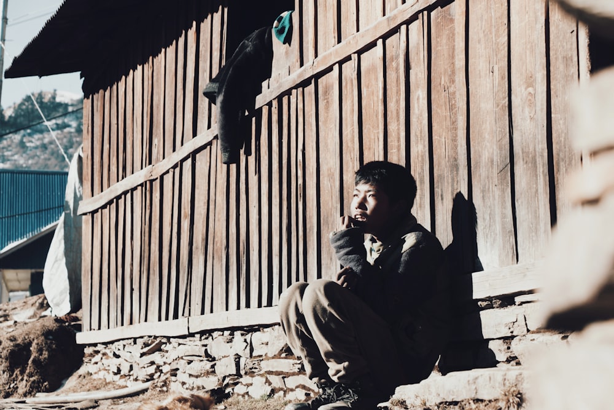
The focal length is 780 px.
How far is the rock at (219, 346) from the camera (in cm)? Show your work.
Endpoints: (207, 347), (231, 347)
Physical size ~ 21.3 cm
Apparent size = 231 - 207 = 24 px
Depth = focal length * physical size / apparent size = 780 * 21.3 / 24 = 692.2 cm
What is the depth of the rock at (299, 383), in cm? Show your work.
Endpoints: (285, 385), (317, 388)
Physical size ~ 24.1 cm
Apparent size = sqrt((317 - 285)**2 + (388 - 385)**2) = 32 px
Depth = focal length * physical size / apparent size = 780 * 24.1 / 32 = 587.4 cm
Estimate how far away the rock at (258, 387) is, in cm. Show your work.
Endpoints: (248, 388), (272, 388)
Physical size ~ 19.8 cm
Apparent size = 272 - 248 = 24 px
Depth = focal length * physical size / apparent size = 780 * 19.8 / 24 = 643.5 cm
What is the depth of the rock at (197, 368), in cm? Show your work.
Endpoints: (184, 369), (213, 367)
Physical size ~ 27.7 cm
Apparent size = sqrt((213 - 184)**2 + (369 - 367)**2) = 29 px
Depth = focal length * physical size / apparent size = 780 * 27.7 / 29 = 745.0 cm
